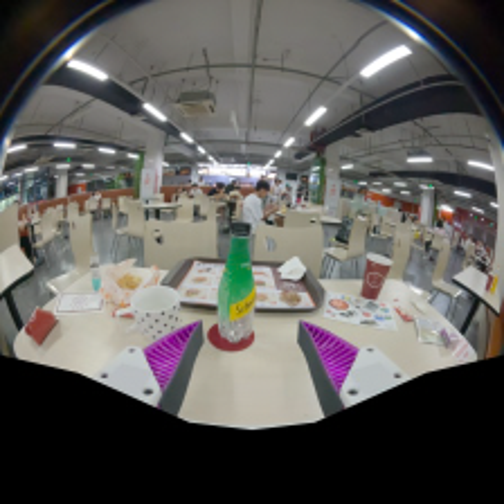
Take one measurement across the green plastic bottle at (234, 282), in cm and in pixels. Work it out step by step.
Physical span ≈ 4.9 cm
Endpoints: (219, 282), (253, 282)
Apparent span = 253 - 219 = 34 px
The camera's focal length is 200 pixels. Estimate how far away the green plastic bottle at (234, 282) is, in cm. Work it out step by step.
Depth = focal length · physical span / apparent span = 200 · 4.9 / 34 = 28.8 cm
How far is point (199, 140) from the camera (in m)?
6.380
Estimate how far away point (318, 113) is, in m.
2.986
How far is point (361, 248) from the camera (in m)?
2.033
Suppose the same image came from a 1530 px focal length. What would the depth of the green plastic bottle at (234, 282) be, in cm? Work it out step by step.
Depth = focal length · physical span / apparent span = 1530 · 4.9 / 34 = 220.5 cm
